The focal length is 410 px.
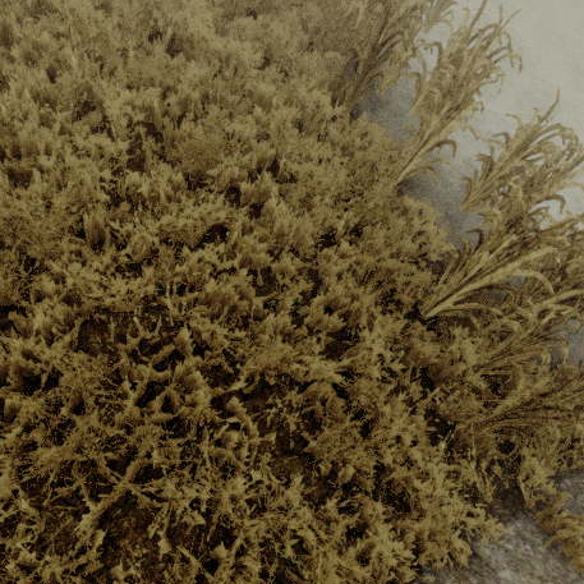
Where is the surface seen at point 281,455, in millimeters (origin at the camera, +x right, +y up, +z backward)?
(-92, -1480, -3600)

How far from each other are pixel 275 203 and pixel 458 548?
3736mm

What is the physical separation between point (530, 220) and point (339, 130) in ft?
10.3

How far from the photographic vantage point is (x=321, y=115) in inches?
222

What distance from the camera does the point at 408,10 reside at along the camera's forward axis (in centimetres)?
818

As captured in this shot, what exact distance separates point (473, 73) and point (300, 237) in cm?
385

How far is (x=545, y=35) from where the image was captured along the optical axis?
1312 cm

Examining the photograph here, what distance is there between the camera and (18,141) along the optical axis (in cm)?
412

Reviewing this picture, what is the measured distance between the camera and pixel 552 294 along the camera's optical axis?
12.4ft

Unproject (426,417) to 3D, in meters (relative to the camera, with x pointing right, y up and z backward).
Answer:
(1.44, -1.36, -4.32)

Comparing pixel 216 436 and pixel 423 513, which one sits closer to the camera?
pixel 216 436

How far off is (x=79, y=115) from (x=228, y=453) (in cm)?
413

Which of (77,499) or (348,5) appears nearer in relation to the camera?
(77,499)

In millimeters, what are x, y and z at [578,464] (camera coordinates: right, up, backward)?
(3084, -1868, -4272)

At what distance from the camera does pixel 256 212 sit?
4977mm

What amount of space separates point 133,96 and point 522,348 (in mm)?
5112

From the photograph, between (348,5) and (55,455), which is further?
(348,5)

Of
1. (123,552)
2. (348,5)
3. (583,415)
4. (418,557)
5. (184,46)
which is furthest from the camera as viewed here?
(348,5)

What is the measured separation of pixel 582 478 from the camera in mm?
4126

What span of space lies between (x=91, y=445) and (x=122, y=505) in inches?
20.3

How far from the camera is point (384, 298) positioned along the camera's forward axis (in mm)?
4979

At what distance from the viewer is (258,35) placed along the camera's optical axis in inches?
236

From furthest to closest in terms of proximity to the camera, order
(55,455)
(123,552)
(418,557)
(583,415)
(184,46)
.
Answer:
1. (184,46)
2. (583,415)
3. (418,557)
4. (123,552)
5. (55,455)
